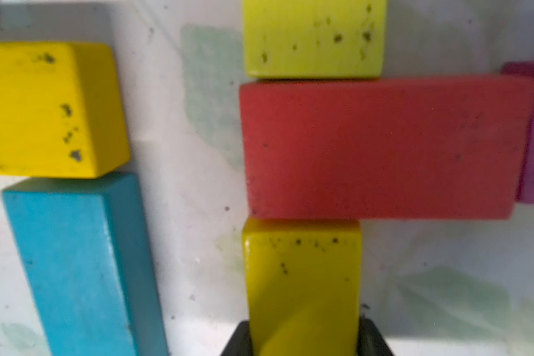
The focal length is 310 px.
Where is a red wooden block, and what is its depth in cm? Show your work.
Location: (389, 148)
Edges: (244, 146), (525, 146)
Apparent size = 525 - 244 = 281 px
Physical size ≈ 5.9 cm
Depth = focal length * physical size / apparent size = 310 * 5.9 / 281 = 6.5 cm
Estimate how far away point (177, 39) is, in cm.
7.8
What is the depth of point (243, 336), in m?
0.086
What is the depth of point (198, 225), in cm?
9.3
